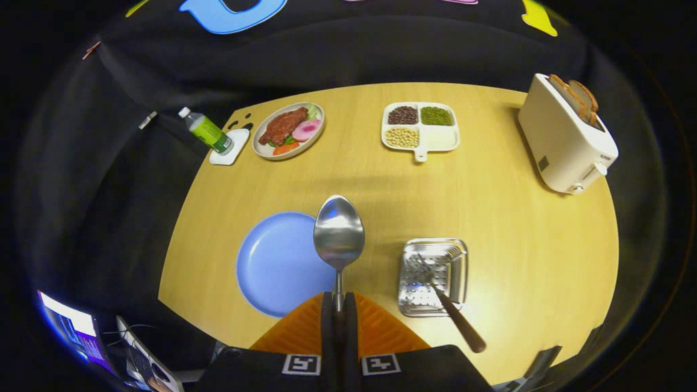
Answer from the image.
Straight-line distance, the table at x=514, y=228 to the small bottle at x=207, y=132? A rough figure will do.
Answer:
about 73 cm
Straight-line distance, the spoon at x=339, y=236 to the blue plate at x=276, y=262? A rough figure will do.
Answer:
about 27 cm
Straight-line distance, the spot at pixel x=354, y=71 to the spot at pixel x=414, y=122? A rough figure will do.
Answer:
about 30 cm
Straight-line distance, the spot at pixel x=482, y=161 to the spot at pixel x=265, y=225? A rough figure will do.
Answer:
about 43 cm
